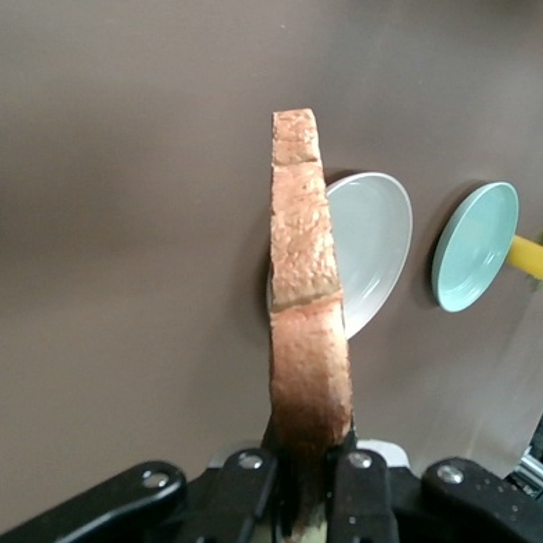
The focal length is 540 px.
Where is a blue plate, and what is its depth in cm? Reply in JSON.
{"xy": [479, 230], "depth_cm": 78.4}
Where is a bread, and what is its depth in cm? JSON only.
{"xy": [310, 389], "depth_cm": 12.3}
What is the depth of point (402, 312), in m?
0.720
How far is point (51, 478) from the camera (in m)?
0.409
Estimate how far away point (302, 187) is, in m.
0.161
